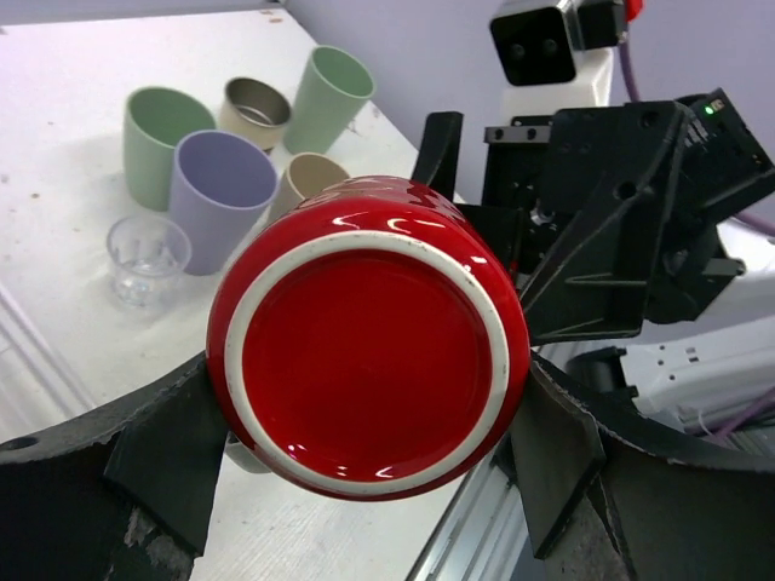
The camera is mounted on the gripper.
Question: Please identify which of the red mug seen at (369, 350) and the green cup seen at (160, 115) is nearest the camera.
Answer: the red mug

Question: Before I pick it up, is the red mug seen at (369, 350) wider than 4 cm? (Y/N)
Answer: Y

